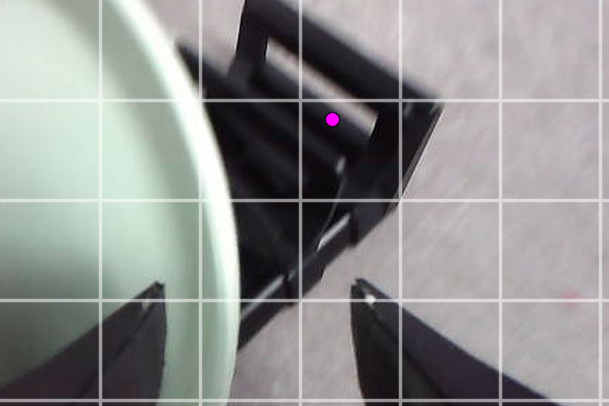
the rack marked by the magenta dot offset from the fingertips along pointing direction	7.7 inches
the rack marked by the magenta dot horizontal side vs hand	Right
